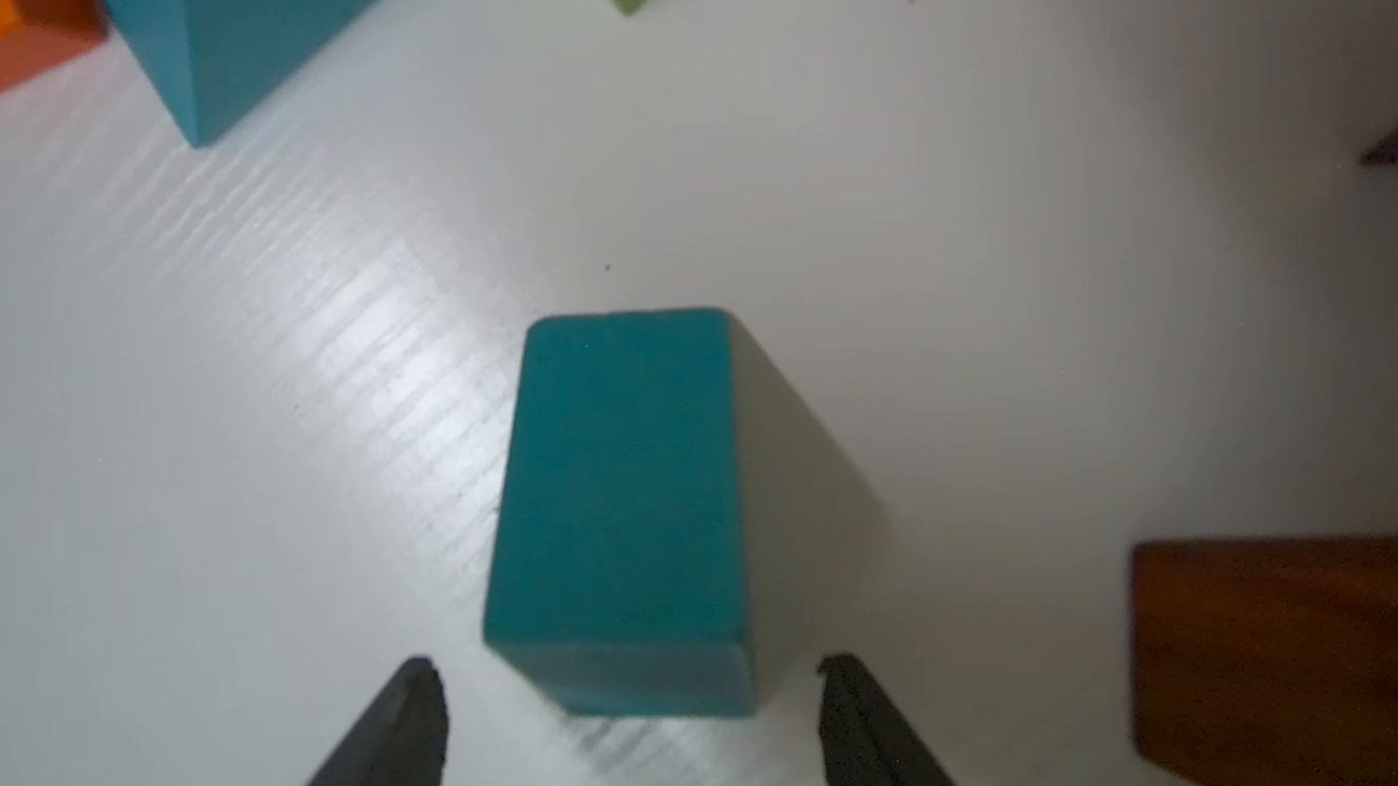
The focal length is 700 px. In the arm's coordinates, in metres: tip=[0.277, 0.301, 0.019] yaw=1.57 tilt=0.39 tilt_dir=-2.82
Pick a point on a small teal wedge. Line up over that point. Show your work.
Small teal wedge: pixel (621, 490)
Going straight down, the gripper lands at: (626, 693)
Error right in the image: about 0.000 m
Error up in the image: about 0.030 m
Image right, in the arm's axes = (cos(yaw), sin(yaw)) = (cos(1.57), sin(1.57)) = (0.001, 1.000)
Image up, in the arm's axes = (-sin(yaw), cos(yaw)) = (-1.000, 0.001)
Move = error right * image right + error up * image up = 0.000 * (0.001, 1.000) + 0.030 * (-1.000, 0.001) = (-0.030, 0.000) m
New position = tip + move = (0.277, 0.301) + (-0.030, 0.000) = (0.247, 0.301) m
Distance to move = sqrt((-0.030)^2 + 0.000^2) = 0.030 m
Lined up to begin with (within 0.02 m)? 0.030 >= 0.02, so no
